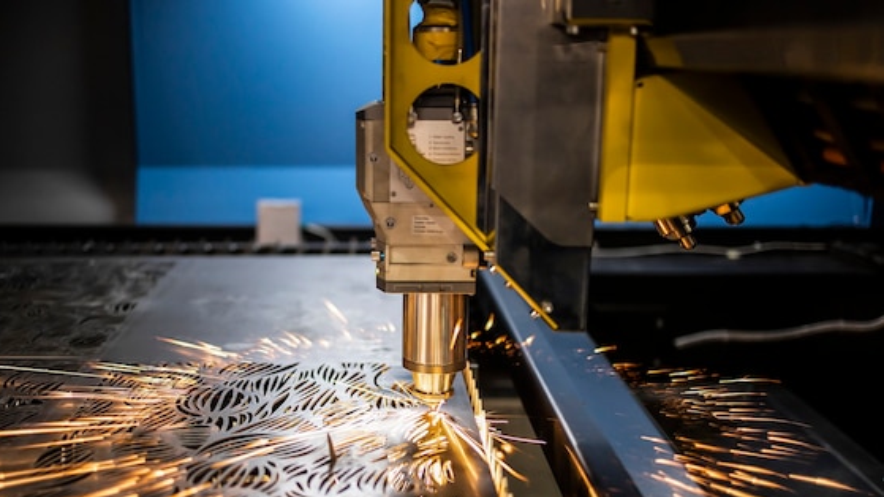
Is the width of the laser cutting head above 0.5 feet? no
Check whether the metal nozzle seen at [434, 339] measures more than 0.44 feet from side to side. no
